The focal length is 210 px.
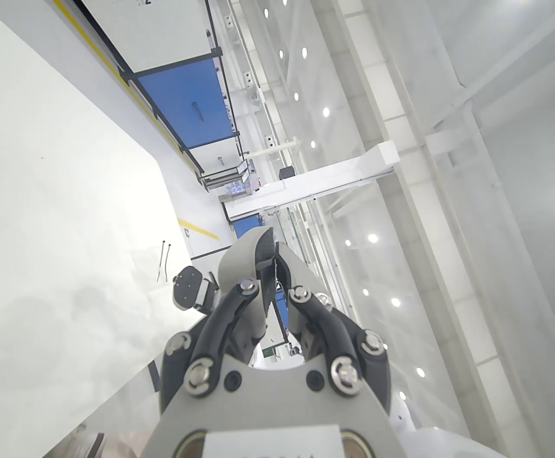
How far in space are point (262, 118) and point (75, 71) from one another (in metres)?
5.35

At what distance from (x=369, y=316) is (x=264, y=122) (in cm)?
621.6

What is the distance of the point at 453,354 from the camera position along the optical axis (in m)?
3.36

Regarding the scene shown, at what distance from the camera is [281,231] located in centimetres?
572.2

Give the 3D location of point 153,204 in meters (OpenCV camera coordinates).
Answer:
(-0.352, -0.110, 0.564)

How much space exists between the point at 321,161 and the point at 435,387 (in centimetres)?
559.4

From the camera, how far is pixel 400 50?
3.05m

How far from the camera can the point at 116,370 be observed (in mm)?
289

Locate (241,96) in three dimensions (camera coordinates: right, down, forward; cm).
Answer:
(-95.9, -424.3, 563.4)

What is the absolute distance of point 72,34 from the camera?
47.18 inches

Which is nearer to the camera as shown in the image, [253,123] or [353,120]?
[353,120]

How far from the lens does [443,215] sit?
10.225 ft

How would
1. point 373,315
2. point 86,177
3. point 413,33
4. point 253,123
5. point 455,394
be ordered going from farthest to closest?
point 253,123 → point 373,315 → point 455,394 → point 413,33 → point 86,177

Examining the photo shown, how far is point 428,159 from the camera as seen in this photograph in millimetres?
3136

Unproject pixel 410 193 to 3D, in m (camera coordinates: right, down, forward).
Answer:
(2.193, -0.786, 3.141)

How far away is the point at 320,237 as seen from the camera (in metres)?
5.71

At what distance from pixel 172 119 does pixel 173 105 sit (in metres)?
0.19

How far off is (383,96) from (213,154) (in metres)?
3.04

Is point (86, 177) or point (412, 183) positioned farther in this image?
point (412, 183)

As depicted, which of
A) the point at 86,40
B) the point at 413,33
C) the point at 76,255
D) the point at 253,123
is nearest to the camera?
the point at 76,255

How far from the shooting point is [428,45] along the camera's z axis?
8.807 ft

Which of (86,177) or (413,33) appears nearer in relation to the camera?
(86,177)

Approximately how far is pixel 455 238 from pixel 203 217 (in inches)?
155.85
